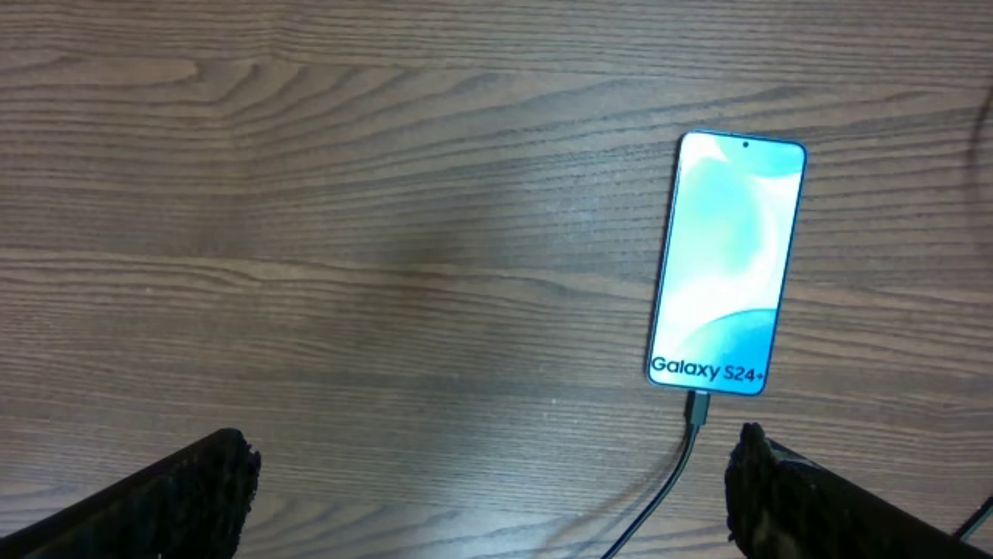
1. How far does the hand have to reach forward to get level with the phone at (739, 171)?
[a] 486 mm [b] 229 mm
b
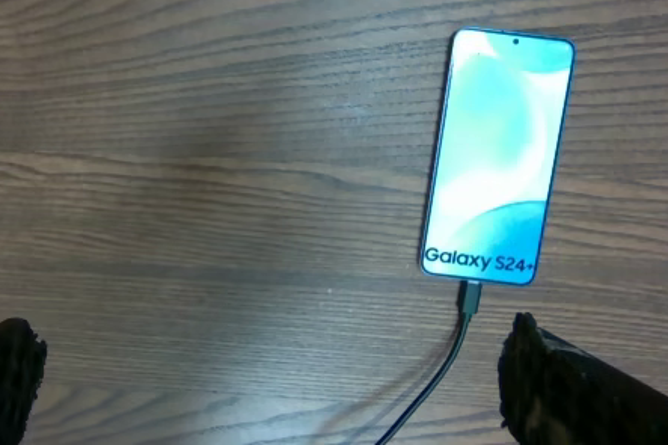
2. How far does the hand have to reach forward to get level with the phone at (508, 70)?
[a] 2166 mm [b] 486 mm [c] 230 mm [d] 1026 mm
c
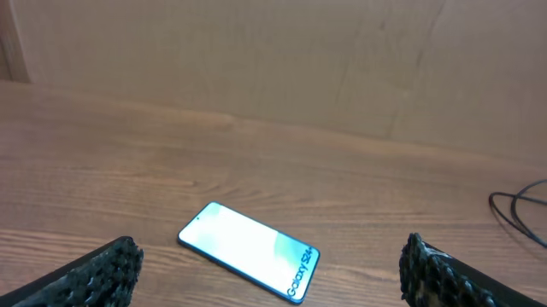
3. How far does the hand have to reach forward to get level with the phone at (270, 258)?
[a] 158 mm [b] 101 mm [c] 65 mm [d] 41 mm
a
